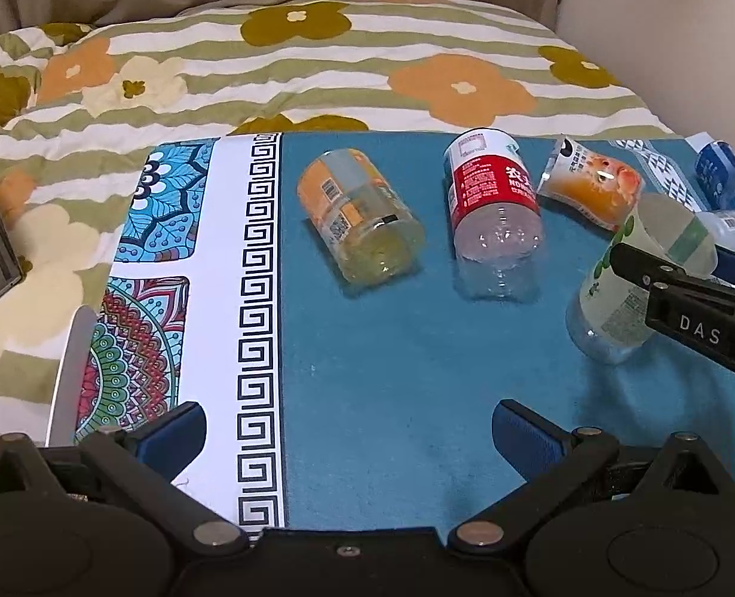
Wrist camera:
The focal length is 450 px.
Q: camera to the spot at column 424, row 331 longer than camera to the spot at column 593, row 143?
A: no
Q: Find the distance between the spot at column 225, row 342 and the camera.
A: 27.0 cm
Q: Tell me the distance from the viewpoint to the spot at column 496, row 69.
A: 85.6 cm
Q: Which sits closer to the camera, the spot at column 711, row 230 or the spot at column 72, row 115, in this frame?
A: the spot at column 711, row 230
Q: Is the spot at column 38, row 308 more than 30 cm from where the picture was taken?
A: yes
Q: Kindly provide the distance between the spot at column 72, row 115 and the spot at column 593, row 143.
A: 92.4 cm
